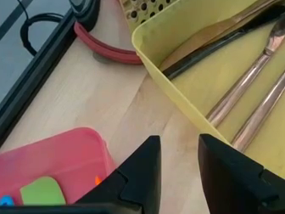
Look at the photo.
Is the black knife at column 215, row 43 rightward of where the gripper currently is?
yes
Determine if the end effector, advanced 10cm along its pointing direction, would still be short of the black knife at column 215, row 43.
yes
